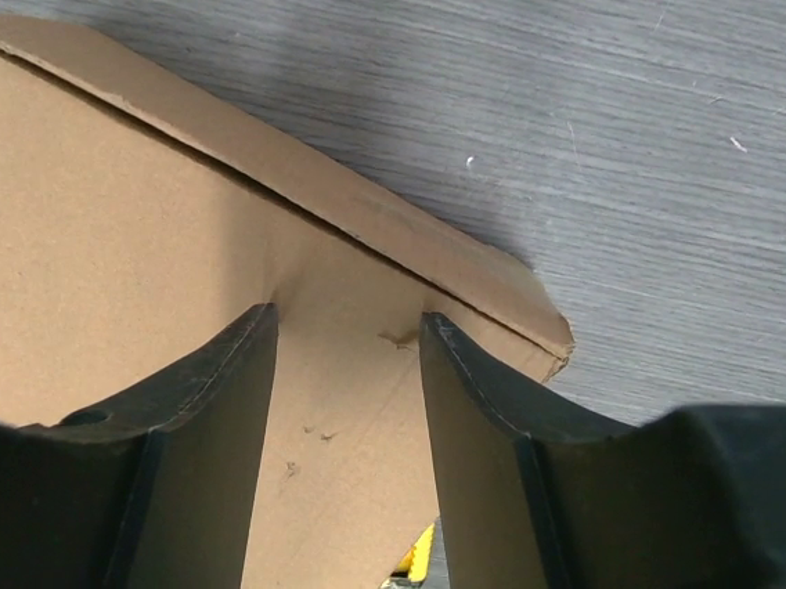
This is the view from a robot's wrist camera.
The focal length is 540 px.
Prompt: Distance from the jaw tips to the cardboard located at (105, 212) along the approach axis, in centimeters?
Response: approx. 2.0 cm

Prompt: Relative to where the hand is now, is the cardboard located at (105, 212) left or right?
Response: left

